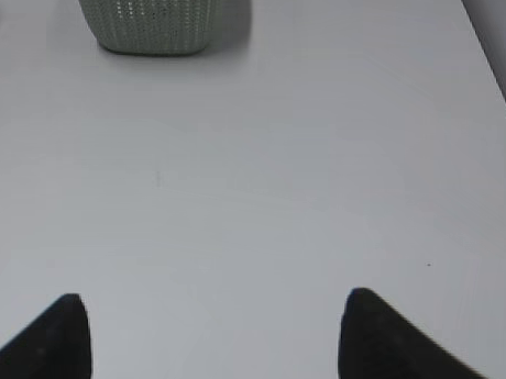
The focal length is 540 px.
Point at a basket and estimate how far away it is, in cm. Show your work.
Location: (138, 24)
Opposite edges: (85, 16), (218, 16)
Apparent size = 218 - 85 = 133 px
True size: about 12.6 cm
Distance from the camera = focal length * true size / apparent size = 540 * 12.6 / 133 = 51.2 cm
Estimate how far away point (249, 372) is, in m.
0.35
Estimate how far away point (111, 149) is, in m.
0.46
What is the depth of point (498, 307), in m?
0.38
